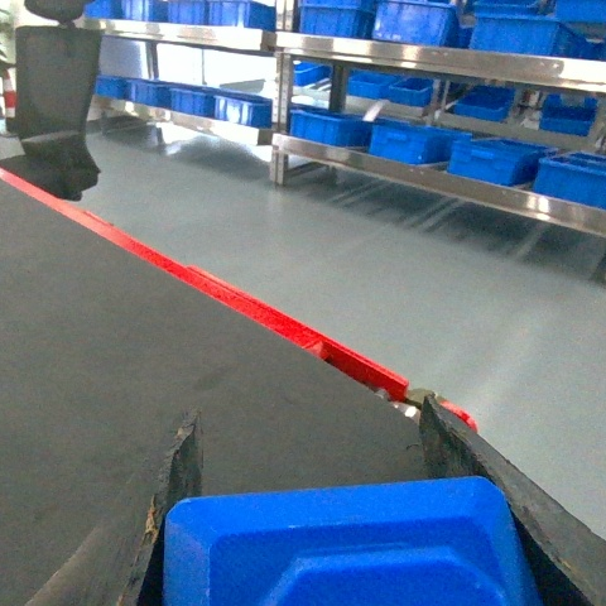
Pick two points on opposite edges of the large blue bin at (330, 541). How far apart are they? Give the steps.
Actual size ≈ 4.6 cm
Edges: (166, 541), (519, 541)
Size in the image = 519 − 166 = 353 px
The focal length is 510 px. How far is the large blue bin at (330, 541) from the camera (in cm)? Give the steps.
Distance from the camera = focal length × actual size / size in the image = 510 × 4.6 / 353 = 6.6 cm
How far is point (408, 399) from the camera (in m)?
0.493
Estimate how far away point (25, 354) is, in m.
0.511
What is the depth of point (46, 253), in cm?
70.8
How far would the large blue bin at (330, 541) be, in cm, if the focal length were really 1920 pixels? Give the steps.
Distance from the camera = focal length × actual size / size in the image = 1920 × 4.6 / 353 = 25.0 cm
